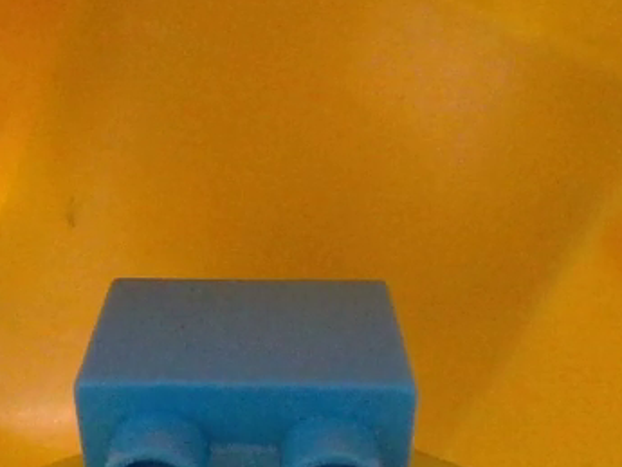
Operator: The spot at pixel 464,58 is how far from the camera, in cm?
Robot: 12.1 centimetres
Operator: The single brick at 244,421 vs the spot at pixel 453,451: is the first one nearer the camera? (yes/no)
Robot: Yes
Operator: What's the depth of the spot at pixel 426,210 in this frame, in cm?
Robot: 13.0 centimetres
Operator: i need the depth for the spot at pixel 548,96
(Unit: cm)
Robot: 12.4 centimetres
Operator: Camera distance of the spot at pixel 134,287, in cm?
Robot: 8.4 centimetres
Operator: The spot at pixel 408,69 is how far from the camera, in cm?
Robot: 12.1 centimetres
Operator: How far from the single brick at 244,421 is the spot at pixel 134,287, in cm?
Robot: 2.4 centimetres
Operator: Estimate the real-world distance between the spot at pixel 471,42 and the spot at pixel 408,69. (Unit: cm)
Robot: 1.1 centimetres
